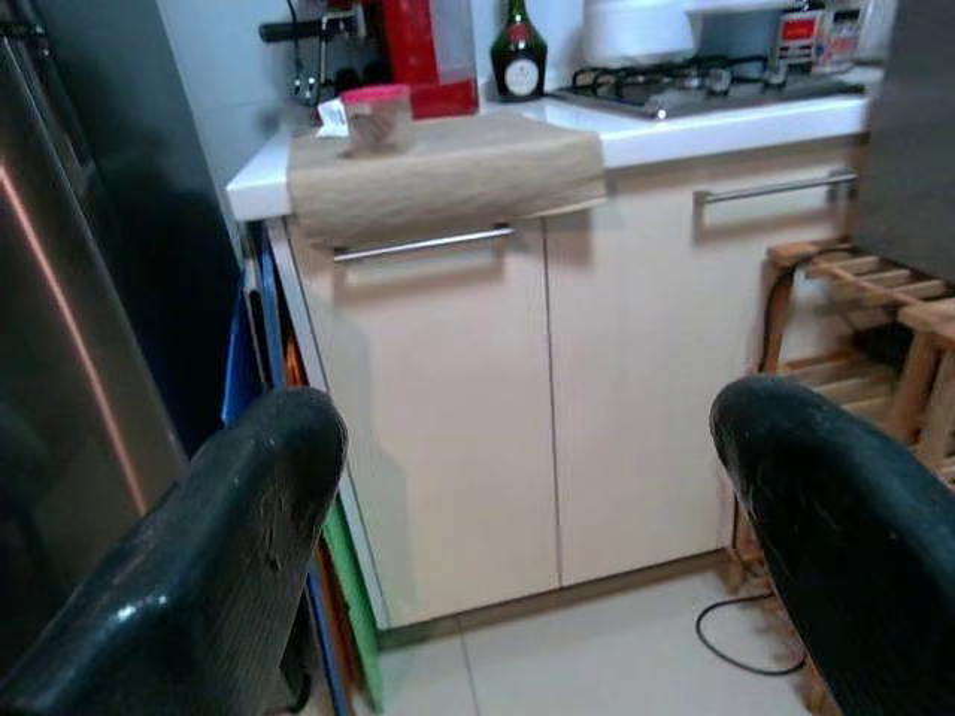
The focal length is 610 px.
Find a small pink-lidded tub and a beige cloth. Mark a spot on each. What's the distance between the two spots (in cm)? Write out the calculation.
Small pink-lidded tub: at (379, 108), depth ~ 65.5 cm
Beige cloth: at (475, 172), depth ~ 64.1 cm
Gap in the image plane ~ 12.7 cm
Depth gap = 65.5 - 64.1 = 1.4 cm
Total distance = sqrt(gap in the image plane**2 + depth gap**2) = sqrt(12.7**2 + 1.4**2) = 12.8 cm
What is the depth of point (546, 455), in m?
0.854
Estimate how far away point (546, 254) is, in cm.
71.9
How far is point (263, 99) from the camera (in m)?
1.035
